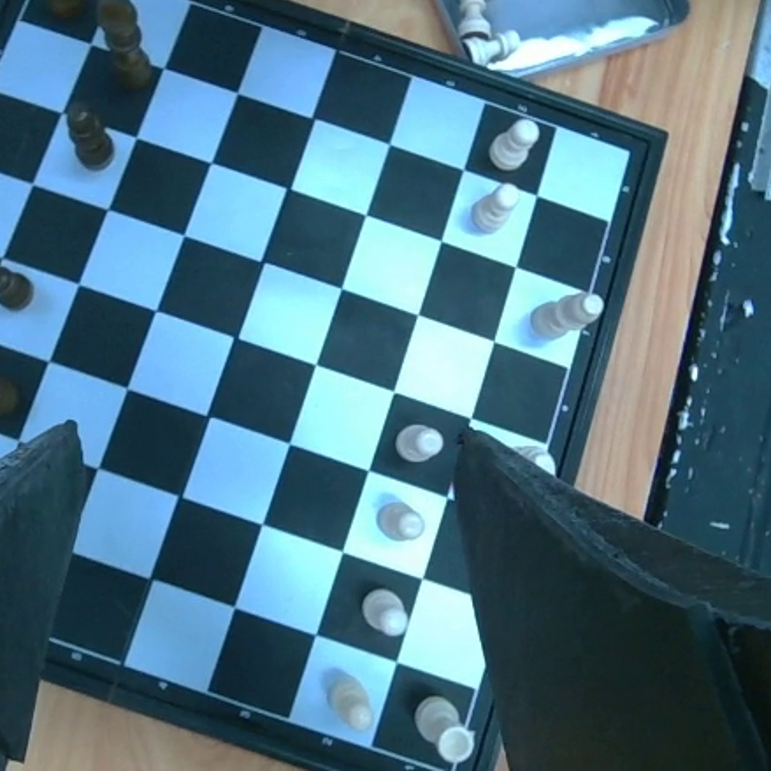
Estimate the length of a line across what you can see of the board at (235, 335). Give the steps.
Actual span ≈ 31.4 cm
Edges: (108, 700), (345, 22)
Apparent span = sqrt((345 - 108)^2 + (700 - 22)^2) = 718 px
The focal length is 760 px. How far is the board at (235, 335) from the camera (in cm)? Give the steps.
Distance from the camera = focal length * actual span / apparent span = 760 * 31.4 / 718 = 33.2 cm
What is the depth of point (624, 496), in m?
0.349
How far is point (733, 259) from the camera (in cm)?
36.8
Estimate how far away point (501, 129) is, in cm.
34.9
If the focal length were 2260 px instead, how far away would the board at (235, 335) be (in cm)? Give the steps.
Distance from the camera = focal length * actual span / apparent span = 2260 * 31.4 / 718 = 98.8 cm
